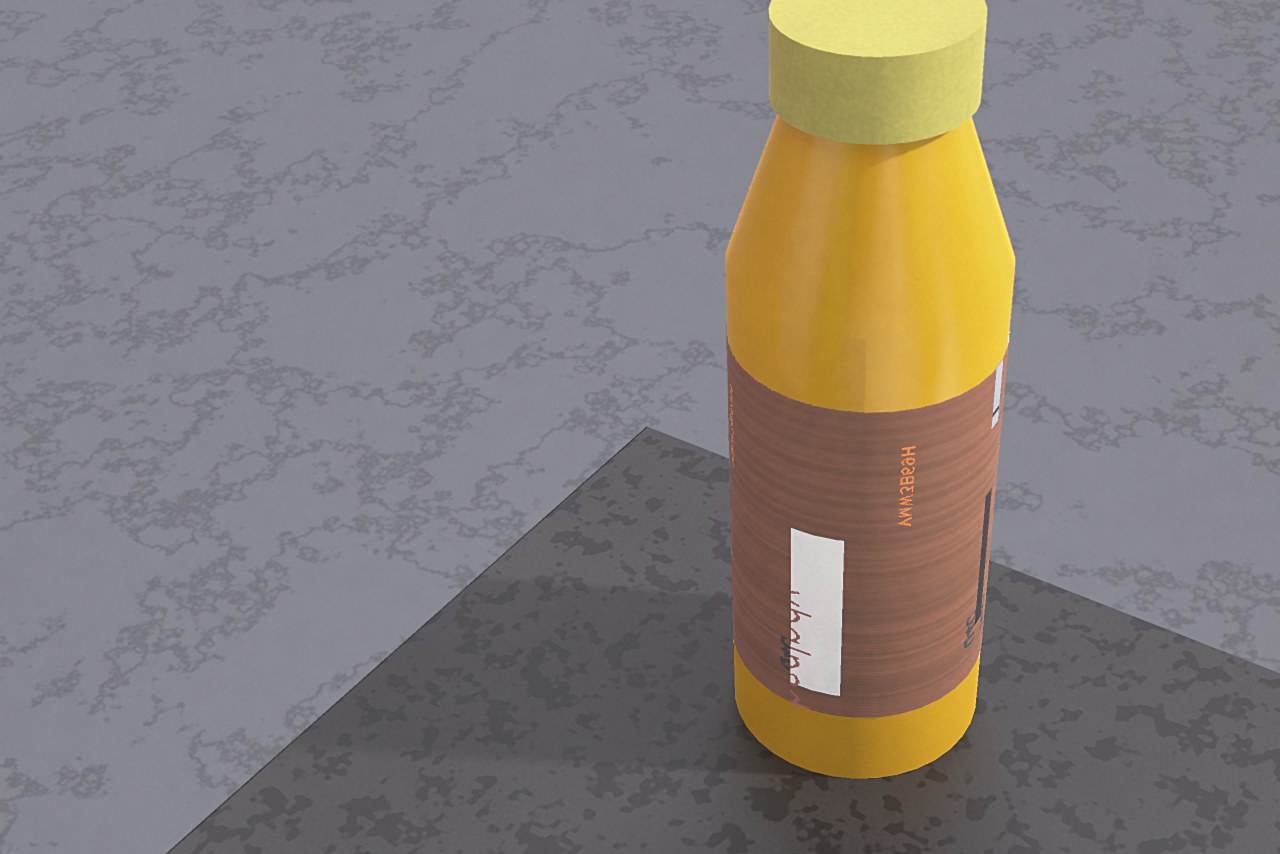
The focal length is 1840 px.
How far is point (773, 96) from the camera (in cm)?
25.8
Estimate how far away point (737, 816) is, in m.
0.311
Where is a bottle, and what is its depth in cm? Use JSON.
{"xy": [866, 387], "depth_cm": 26.6}
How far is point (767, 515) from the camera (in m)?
0.290
